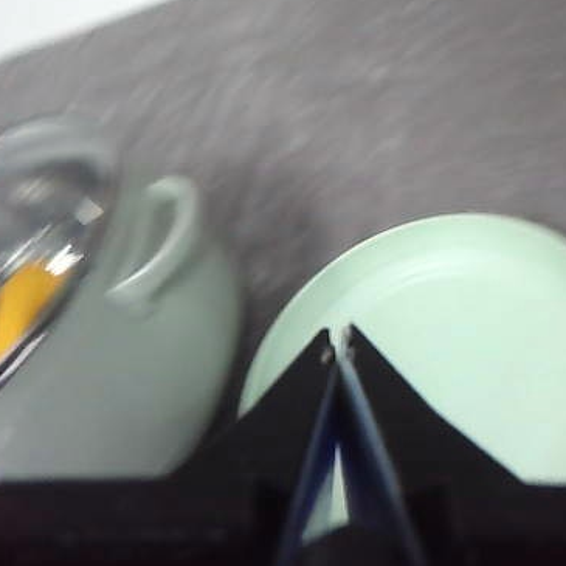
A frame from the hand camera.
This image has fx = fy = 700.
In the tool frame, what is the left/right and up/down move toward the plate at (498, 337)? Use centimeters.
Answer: right by 8.2 cm, then down by 11.7 cm
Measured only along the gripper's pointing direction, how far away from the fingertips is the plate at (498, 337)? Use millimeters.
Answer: about 194 mm
